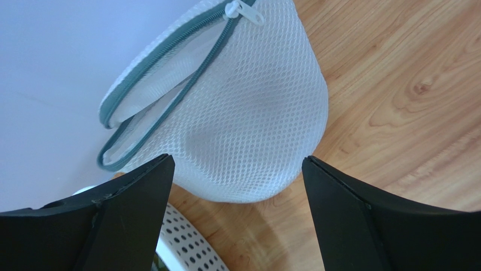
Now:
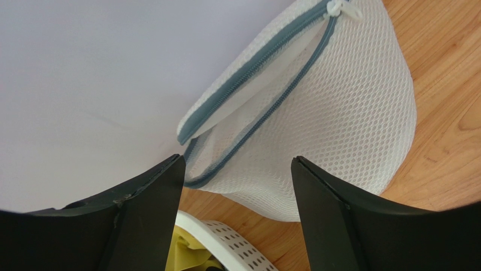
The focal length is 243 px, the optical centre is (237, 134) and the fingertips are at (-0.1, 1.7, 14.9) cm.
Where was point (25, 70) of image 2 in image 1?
out of view
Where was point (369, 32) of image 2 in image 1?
[277, 32]
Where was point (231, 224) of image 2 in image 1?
[173, 201]
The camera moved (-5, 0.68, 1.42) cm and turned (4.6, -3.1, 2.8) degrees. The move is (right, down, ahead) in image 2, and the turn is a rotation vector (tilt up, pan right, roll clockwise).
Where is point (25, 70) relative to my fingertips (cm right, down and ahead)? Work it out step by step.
In image 1: out of view, so can't triangulate
Depth by eye: about 13.2 cm
Right of the camera: about -11.7 cm
Down from the camera: about -3.5 cm
From the fingertips = (right, down, depth) - fingertips = (-11.7, -3.5, 13.2) - (-0.1, 1.7, 14.9) = (-11.6, -5.2, -1.7) cm
Between the fingers? no
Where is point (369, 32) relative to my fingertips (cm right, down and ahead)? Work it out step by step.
In image 1: (277, 32)
Lens distortion: small
With the camera's turn undone = (277, 32) rotated by (-4.6, 3.1, -2.8) degrees = (285, 51)
Parallax in x = 285 - 369 = -84 px
Pixels from centre = 285 - 237 = 48 px
Depth = (focal length * move right - pixels from centre * move ahead) / parallax = (243 * (-5) - 48 * 1.42) / (-84) = (-1215 - 68.16) / (-84) = -1283.16 / (-84) = 15.3 cm
Right of the camera: about 8.4 cm
Down from the camera: about -6.6 cm
From the fingertips = (right, down, depth) - fingertips = (8.4, -6.6, 15.3) - (-0.1, 1.7, 14.9) = (8.5, -8.3, 0.4) cm
Between the fingers? no
